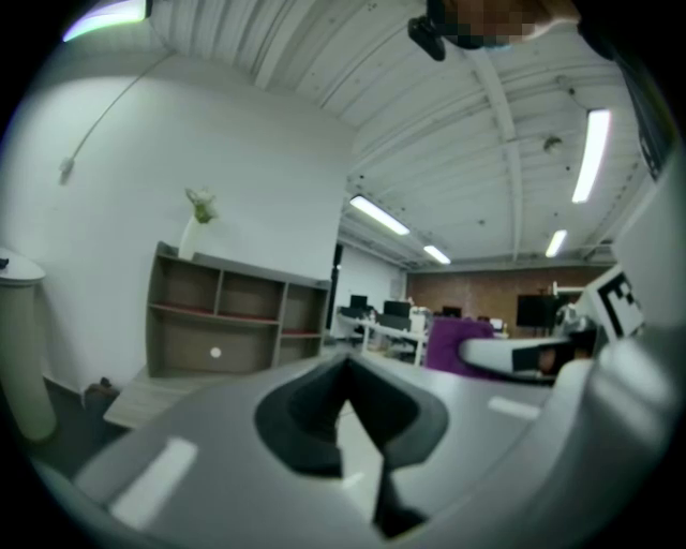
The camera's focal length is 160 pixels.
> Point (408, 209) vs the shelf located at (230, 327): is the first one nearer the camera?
no
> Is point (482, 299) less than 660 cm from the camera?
yes
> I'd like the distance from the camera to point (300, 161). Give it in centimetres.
approximately 96.4 cm
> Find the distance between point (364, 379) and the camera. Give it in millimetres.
approximately 88 mm
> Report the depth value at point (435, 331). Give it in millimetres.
approximately 159 mm
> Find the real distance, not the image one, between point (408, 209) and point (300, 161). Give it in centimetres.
approximately 218.1 cm
